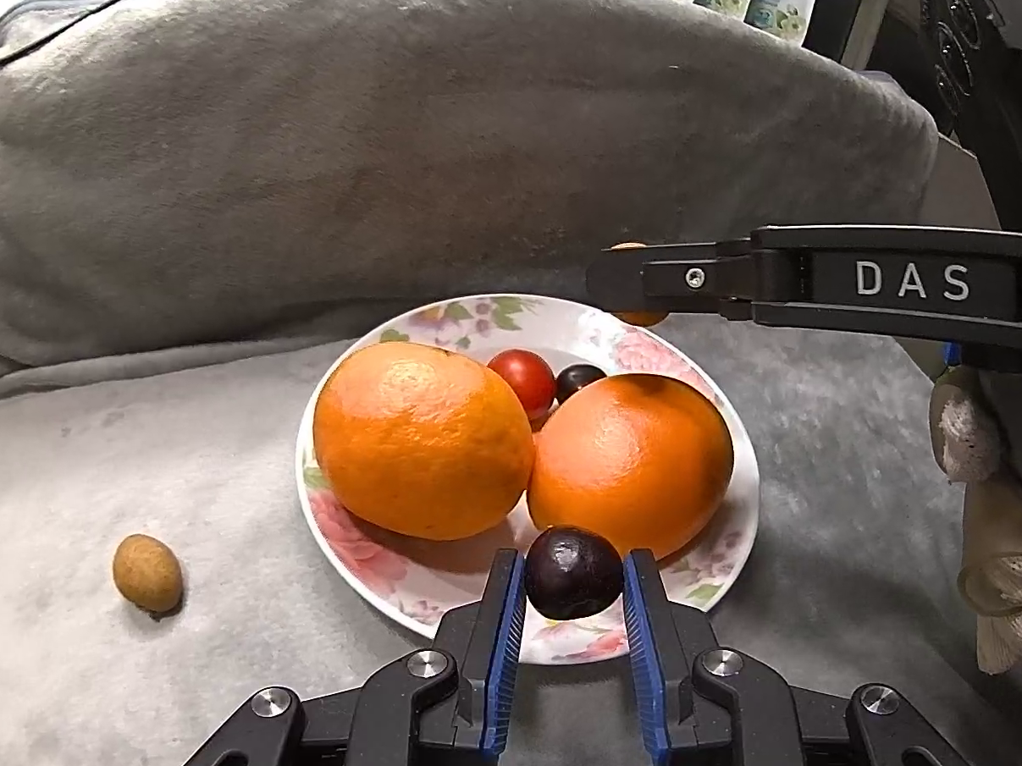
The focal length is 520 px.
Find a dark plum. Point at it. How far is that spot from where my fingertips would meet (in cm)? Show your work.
Where the fingertips would meet: at (572, 565), depth ≈ 13.1 cm
Dark plum: at (572, 572), depth ≈ 11.3 cm
Ahead = object depth - fingertip depth = 11.3 - 13.1 = -1.8 cm
Right of the fingertips ≈ 0.0 cm
Down from the fingertips ≈ -0.3 cm
Distance = √(ahead² + right² + down²) = √((-1.8)² + 0.0² + (-0.3)²) = 1.8 cm
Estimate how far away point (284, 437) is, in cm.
20.4
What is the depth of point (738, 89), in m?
0.24
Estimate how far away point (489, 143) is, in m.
0.21
